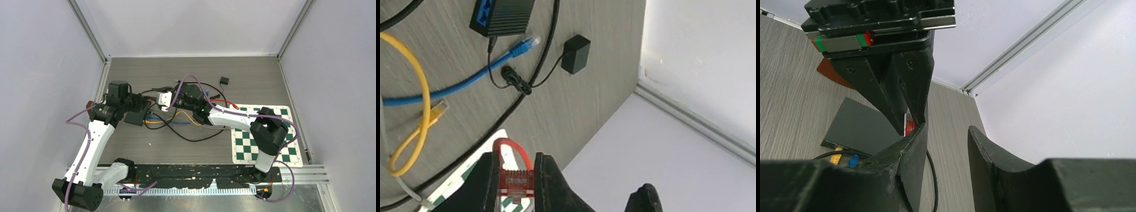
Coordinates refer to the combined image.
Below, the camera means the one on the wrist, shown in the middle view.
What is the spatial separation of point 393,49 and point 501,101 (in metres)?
0.222

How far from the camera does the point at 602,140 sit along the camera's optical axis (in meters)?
1.017

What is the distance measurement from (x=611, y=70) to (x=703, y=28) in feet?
0.606

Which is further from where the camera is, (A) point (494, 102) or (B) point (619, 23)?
(B) point (619, 23)

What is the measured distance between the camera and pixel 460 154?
56.8cm

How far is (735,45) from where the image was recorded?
0.772 m

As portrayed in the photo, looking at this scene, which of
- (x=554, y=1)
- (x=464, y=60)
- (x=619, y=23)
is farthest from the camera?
(x=619, y=23)

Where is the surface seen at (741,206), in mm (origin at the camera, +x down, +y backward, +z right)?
(214, -923, 364)

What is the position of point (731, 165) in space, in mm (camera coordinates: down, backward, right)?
(133, -970, 359)

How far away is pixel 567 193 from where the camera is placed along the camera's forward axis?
0.103 m

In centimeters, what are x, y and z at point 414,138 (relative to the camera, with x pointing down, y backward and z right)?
(3.8, -46.7, -17.7)

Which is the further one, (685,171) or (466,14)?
(685,171)

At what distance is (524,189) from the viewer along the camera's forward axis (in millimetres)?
125

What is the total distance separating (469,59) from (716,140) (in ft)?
2.276

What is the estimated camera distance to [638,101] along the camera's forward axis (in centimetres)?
106.5

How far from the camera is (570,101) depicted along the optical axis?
2.528 ft

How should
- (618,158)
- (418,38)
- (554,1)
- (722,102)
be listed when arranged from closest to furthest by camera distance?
(418,38) < (554,1) < (722,102) < (618,158)

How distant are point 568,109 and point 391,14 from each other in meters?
0.466

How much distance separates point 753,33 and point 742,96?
0.562ft

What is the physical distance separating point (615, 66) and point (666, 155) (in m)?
0.272

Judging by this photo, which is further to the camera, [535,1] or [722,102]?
[722,102]

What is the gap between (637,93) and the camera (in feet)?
3.526

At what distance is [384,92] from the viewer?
15.47 inches
